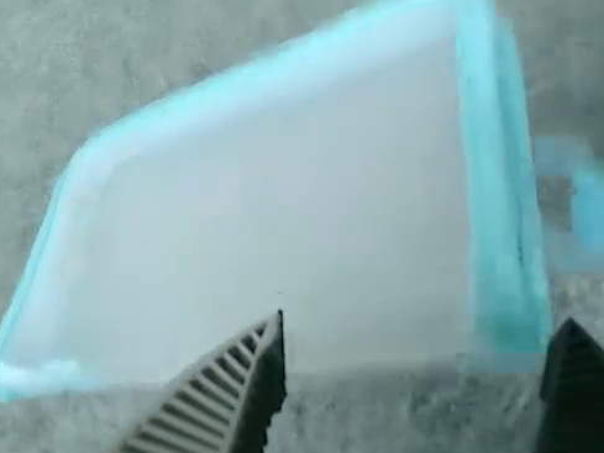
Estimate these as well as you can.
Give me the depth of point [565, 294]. 18.6 cm.
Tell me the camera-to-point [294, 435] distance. 19.9 cm.
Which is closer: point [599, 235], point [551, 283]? Point [599, 235].
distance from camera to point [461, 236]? 19.2 cm.
